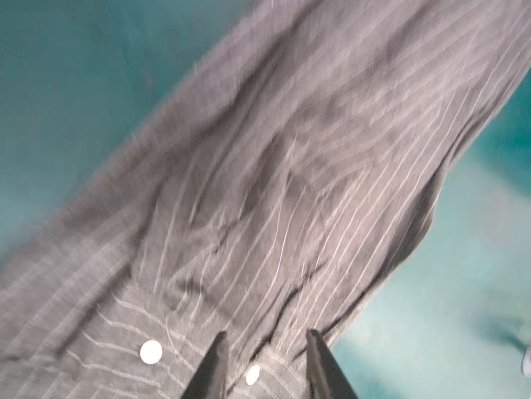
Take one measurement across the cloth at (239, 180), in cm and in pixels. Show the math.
True size: about 22.1 cm
Edge pixels: (166, 103), (360, 307)
Apparent size = sqrt((360 - 166)^2 + (307 - 103)^2) = 282 px
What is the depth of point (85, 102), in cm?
12.2
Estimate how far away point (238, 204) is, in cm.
16.3
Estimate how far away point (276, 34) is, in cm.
15.0
